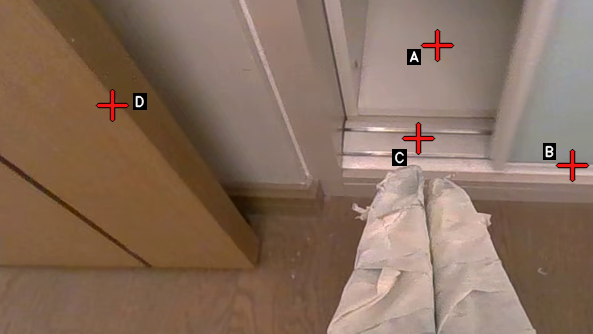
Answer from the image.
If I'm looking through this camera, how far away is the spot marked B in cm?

68.6 centimetres

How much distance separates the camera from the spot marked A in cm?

82.4 centimetres

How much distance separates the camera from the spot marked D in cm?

42.8 centimetres

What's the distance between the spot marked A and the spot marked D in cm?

55.8 centimetres

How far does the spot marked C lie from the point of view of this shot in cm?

75.8 centimetres

